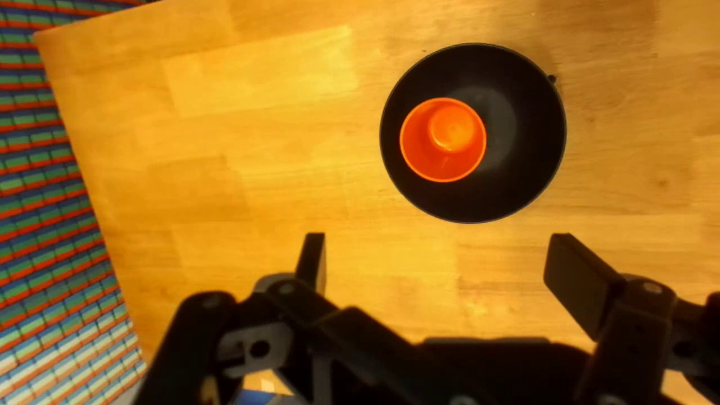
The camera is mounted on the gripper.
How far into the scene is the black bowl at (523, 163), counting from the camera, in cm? Approximately 42.9 centimetres.
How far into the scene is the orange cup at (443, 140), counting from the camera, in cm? Approximately 46.1 centimetres.
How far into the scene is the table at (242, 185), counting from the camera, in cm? Approximately 57.0 centimetres.
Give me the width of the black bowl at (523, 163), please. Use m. My estimate is 0.172 metres.
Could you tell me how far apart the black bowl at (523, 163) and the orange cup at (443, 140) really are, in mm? roughly 88 millimetres
